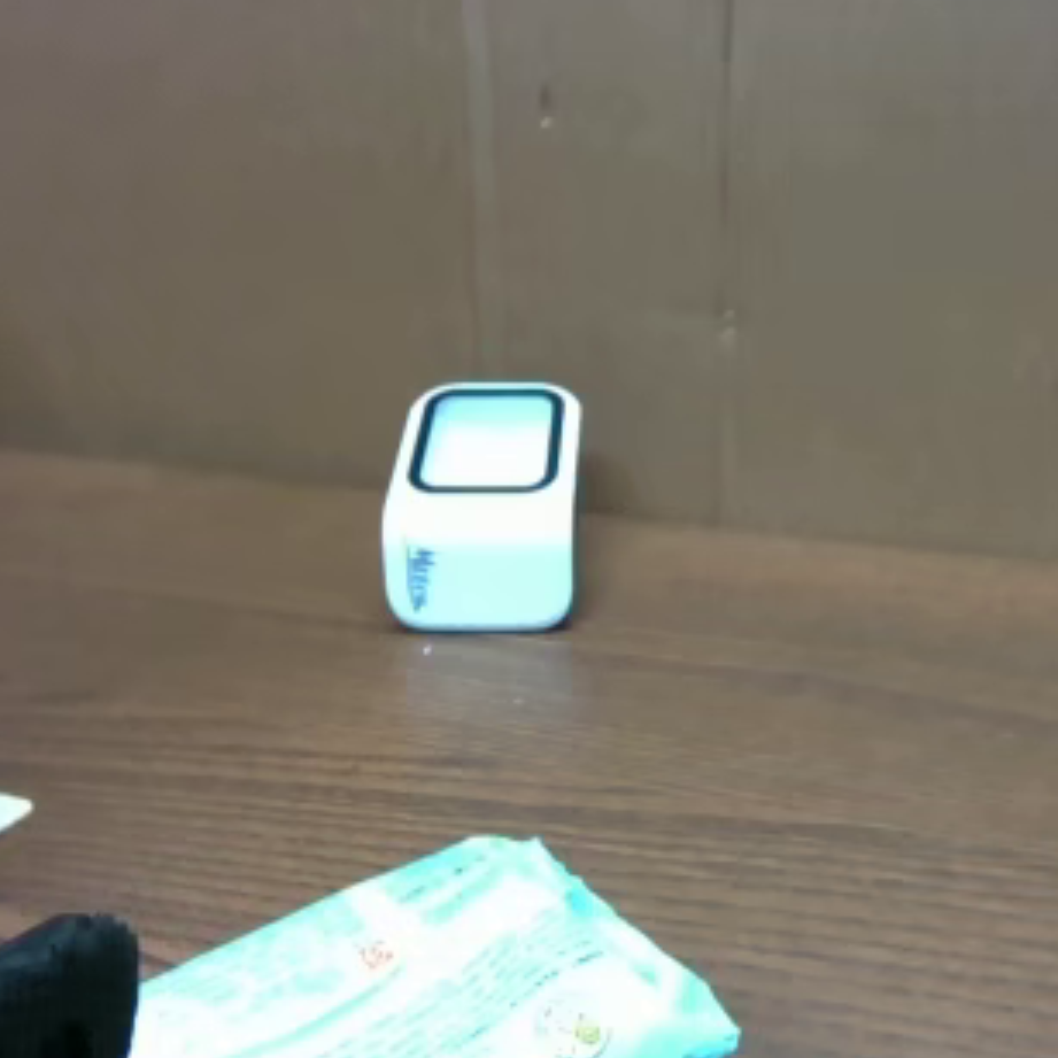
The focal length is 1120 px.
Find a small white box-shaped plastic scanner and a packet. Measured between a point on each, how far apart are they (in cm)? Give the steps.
Small white box-shaped plastic scanner: at (480, 504), depth ≈ 52.2 cm
Packet: at (442, 1032), depth ≈ 18.8 cm
Offset across the image ≈ 11.9 cm
Depth offset = 52.2 − 18.8 = 33.4 cm
Total distance = √(offset across the image² + depth offset²) = √(11.9² + 33.4²) = 35.5 cm
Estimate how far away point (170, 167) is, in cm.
68.0
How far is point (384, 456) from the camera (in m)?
0.715
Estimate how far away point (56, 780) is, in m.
0.430
